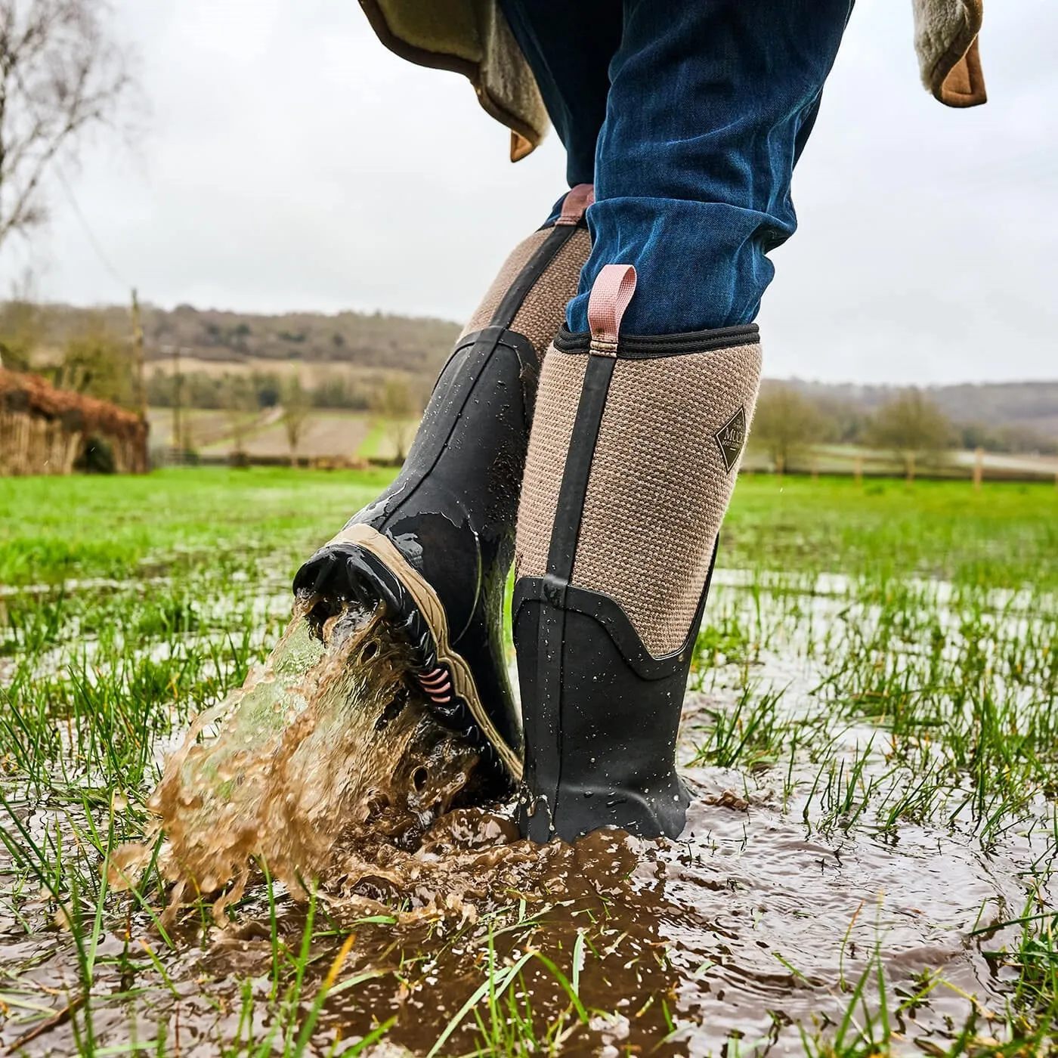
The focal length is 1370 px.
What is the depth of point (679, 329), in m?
0.910
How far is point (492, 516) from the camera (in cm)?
103.7
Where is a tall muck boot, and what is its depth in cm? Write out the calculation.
Position in the image: (463, 497)
Opposite edges: (430, 696), (573, 188)
Apparent span = √((573 - 430)² + (696 - 188)²) = 528 px
True span ≈ 39.6 cm
Depth = focal length · true span / apparent span = 1370 · 39.6 / 528 = 102.8 cm
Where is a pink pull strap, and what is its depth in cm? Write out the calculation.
Position in the image: (610, 306)
Opposite edges: (599, 352), (619, 264)
Apparent span = √((619 - 599)² + (352 - 264)²) = 90 px
True span ≈ 5.9 cm
Depth = focal length · true span / apparent span = 1370 · 5.9 / 90 = 89.8 cm
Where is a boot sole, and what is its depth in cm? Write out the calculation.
Position in the image: (428, 622)
Opposite edges: (357, 525), (521, 779)
Apparent span = √((521 - 357)² + (779 - 525)²) = 302 px
True span ≈ 21.0 cm
Depth = focal length · true span / apparent span = 1370 · 21.0 / 302 = 95.3 cm
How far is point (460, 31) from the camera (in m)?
1.152
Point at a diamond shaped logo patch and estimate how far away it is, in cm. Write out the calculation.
Position in the image: (732, 438)
Opposite edges: (727, 471), (740, 407)
Apparent span = √((740 - 727)² + (471 - 407)²) = 65 px
True span ≈ 4.4 cm
Depth = focal length · true span / apparent span = 1370 · 4.4 / 65 = 92.7 cm
